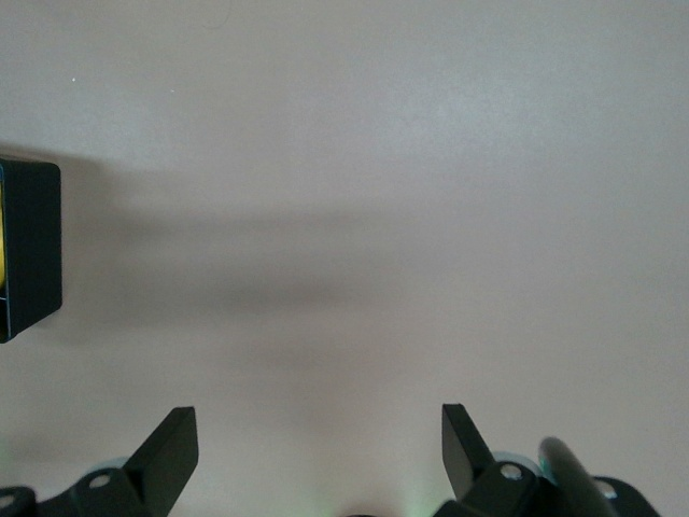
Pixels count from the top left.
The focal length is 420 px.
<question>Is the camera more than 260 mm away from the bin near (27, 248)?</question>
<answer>yes</answer>
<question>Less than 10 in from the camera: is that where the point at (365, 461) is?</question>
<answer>no</answer>
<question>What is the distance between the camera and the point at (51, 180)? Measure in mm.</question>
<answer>568 mm</answer>
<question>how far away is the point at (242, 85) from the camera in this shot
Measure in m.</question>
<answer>0.543 m</answer>
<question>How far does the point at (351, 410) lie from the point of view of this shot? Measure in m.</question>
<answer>0.640 m</answer>
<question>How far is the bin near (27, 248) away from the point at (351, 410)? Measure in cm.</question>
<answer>50.1 cm</answer>
